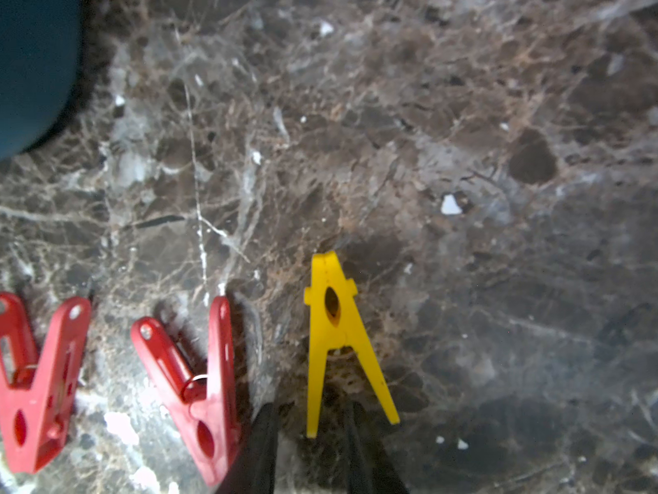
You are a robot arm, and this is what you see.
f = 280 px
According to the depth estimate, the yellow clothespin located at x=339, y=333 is eighty-five millimetres from the camera.
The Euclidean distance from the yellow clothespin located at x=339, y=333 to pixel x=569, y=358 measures eighty-three millimetres.
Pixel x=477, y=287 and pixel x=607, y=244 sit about forty-five millimetres from each other.
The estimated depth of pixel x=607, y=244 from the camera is one hundred one millimetres.
